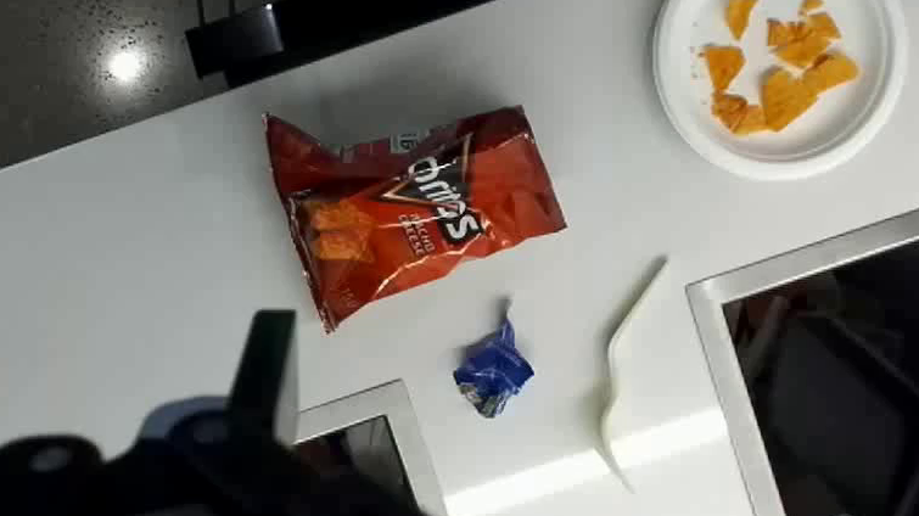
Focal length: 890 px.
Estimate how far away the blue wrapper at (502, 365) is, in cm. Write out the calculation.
Real span ~ 4.1 cm
Endpoints: (475, 341), (525, 386)
Span in pixels = sqrt((525 - 475)**2 + (386 - 341)**2) = 67 px
Distance from the camera = focal length * real span / span in pixels = 890 * 4.1 / 67 = 54.5 cm
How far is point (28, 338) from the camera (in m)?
0.556
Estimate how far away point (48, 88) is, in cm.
143.7
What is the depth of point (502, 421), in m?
0.557
